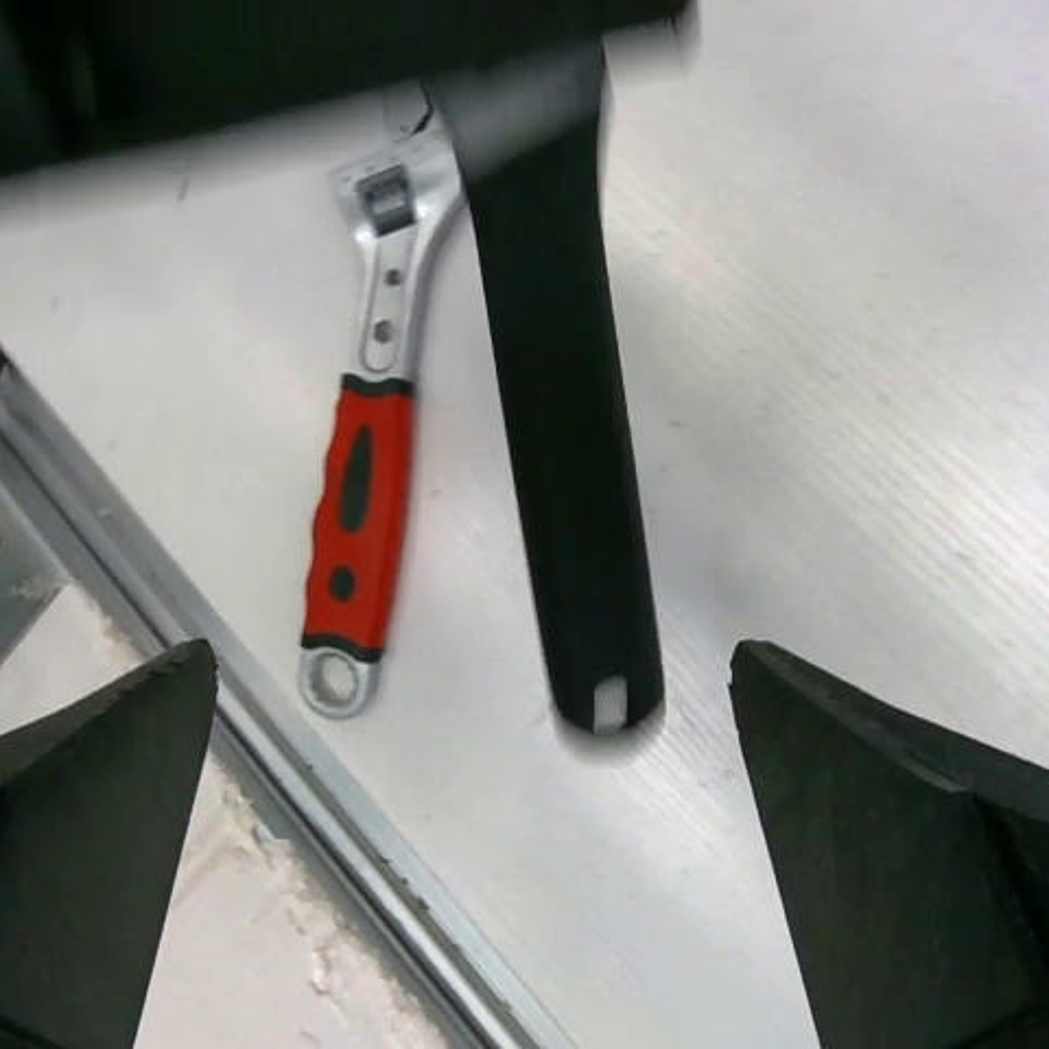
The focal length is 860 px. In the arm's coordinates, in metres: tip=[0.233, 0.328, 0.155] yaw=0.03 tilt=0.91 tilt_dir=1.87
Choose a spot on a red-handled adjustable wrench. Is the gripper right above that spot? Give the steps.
Red-handled adjustable wrench: at (398, 195)
Going straight down, the gripper lands at: (627, 604)
Gap right in the image ≈ -0.080 m
Gap up in the image ≈ 0.150 m
Image right, in the arm's axes = (cos(yaw), sin(yaw)) = (cos(0.03), sin(0.03)) = (1.000, 0.030)
Image up, in the arm's axes = (-sin(yaw), cos(yaw)) = (-0.030, 1.000)
Move = gap right × image right + gap up × image up = -0.080 × (1.000, 0.030) + 0.150 × (-0.030, 1.000) = (-0.085, 0.148) m
New position = tip + move = (0.233, 0.328) + (-0.085, 0.148) = (0.148, 0.476) m
Length of the move = √((-0.085)² + 0.148²) = 0.171 m
Lined up (within 0.02 m)? 0.171 ≥ 0.02, so no
